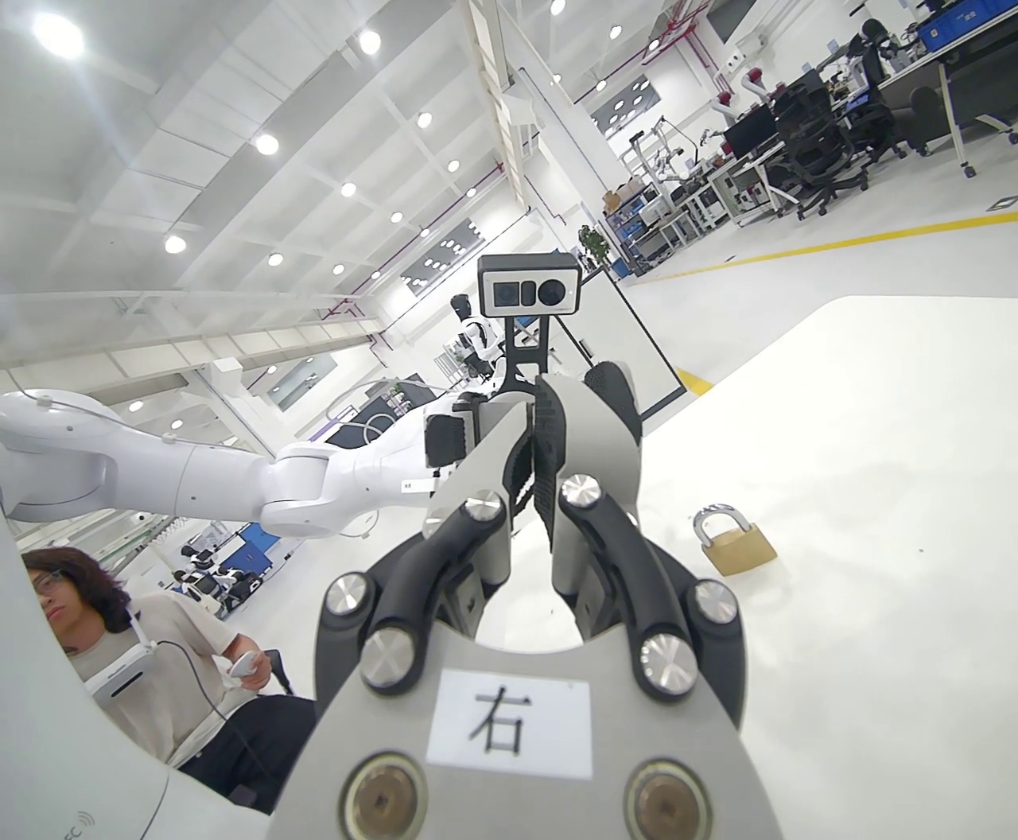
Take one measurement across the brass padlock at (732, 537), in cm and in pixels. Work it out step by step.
Real span: about 4.0 cm
Edges: (708, 557), (750, 524)
Span in pixels = sqrt((750 - 708)^2 + (557 - 524)^2) = 53 px
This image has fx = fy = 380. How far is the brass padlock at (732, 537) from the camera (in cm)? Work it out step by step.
Depth = focal length * real span / span in pixels = 380 * 4.0 / 53 = 28.7 cm
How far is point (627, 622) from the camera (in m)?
0.066
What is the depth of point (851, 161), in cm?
342.2
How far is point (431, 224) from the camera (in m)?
6.242
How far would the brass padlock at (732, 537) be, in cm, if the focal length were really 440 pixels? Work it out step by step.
Depth = focal length * real span / span in pixels = 440 * 4.0 / 53 = 33.2 cm
